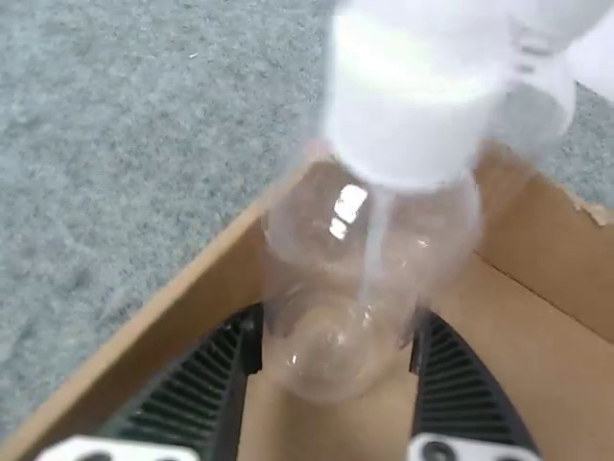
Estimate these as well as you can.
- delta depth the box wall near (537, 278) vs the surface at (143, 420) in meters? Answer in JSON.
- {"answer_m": 0.099}
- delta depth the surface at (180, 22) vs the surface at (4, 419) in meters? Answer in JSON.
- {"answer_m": 0.109}
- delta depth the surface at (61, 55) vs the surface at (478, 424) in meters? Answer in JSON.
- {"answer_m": 0.141}
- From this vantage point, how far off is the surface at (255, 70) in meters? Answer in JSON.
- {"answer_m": 0.236}
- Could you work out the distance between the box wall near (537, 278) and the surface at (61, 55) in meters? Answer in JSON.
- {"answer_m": 0.252}
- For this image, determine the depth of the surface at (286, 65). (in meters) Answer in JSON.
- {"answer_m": 0.241}
